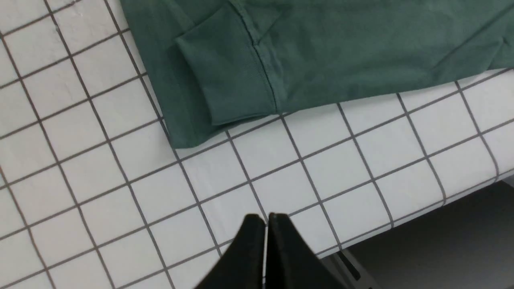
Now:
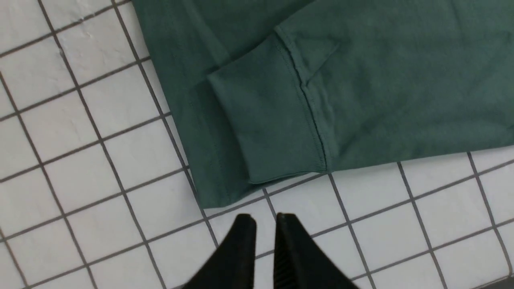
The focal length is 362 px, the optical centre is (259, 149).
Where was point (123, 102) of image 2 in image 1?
[107, 65]
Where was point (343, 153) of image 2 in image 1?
[290, 97]
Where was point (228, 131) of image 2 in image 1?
[195, 85]
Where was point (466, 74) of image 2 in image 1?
[386, 29]
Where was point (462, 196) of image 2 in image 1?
[396, 132]
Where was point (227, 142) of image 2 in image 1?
[194, 94]
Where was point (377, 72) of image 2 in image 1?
[314, 31]
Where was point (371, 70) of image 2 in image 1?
[309, 29]
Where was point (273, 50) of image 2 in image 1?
[228, 17]
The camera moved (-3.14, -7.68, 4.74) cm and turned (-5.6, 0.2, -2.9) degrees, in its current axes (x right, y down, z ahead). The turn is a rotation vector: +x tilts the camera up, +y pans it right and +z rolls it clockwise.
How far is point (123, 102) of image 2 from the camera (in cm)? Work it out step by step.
Same point in image 1: (107, 65)
Lens distortion: small
Corrected for the turn = (107, 65) rotated by (5.6, -0.2, 2.9) degrees = (107, 19)
Disparity in y = 19 - 102 = -83 px
Pixels from centre = 19 - 149 = -130 px
Depth = (focal length * move down - pixels from centre * move ahead) / disparity = (362 * (-7.68) - (-130) * 4.74) / (-83) = (-2780.16 - (-616.2)) / (-83) = -2163.96 / (-83) = 26.1 cm
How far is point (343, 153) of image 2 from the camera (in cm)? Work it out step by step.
Same point in image 1: (290, 97)
Lens distortion: small
Corrected for the turn = (290, 97) rotated by (5.6, -0.2, 2.9) degrees = (293, 62)
Disparity in y = 62 - 153 = -91 px
Pixels from centre = 62 - 149 = -87 px
Depth = (focal length * move down - pixels from centre * move ahead) / disparity = (362 * (-7.68) - (-87) * 4.74) / (-91) = (-2780.16 - (-412.38)) / (-91) = -2367.78 / (-91) = 26.0 cm
